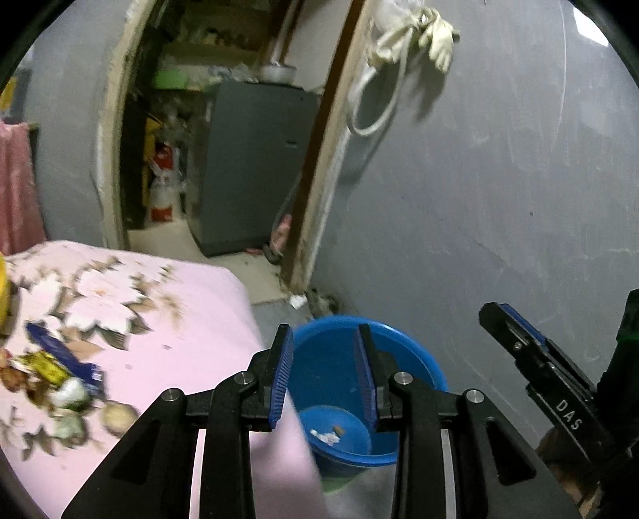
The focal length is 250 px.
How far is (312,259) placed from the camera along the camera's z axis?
1.013 meters

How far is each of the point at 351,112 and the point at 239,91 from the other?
1.723 feet

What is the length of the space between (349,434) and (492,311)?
491 millimetres

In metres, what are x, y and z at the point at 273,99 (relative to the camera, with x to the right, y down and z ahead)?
(-0.204, -0.737, 0.867)

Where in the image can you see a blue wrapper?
[64, 355]

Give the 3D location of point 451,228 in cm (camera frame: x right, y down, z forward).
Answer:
(36.1, -11.1, 60.5)

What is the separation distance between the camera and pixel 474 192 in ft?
1.733

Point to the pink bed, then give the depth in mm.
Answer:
(188, 304), 257 mm

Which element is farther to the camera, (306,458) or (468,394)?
(306,458)

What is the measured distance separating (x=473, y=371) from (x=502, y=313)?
620mm

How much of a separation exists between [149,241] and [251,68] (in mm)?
1473

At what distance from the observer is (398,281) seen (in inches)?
30.88

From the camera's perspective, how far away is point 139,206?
1.156m

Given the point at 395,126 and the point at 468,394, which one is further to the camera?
the point at 395,126

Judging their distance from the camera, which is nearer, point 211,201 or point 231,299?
point 231,299

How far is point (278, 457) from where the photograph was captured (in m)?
0.160

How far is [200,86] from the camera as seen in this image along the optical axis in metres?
1.247

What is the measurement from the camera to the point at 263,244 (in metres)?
1.298

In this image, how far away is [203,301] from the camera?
27.4 cm
